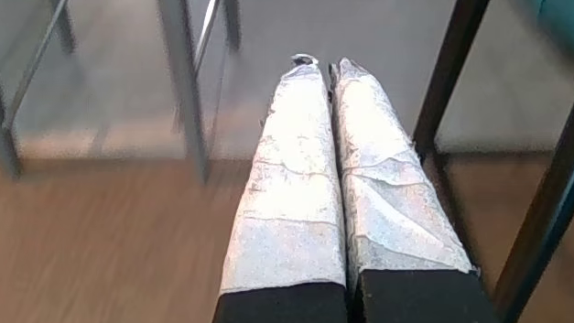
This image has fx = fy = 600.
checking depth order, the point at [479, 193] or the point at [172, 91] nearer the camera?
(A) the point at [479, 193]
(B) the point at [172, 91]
A
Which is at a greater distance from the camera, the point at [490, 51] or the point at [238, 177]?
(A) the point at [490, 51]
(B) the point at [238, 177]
A
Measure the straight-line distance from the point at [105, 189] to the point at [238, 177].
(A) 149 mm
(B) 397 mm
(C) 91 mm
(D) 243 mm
D
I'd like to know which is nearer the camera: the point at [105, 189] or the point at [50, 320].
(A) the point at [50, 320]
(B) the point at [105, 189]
A
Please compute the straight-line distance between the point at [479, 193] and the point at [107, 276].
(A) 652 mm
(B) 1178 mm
A
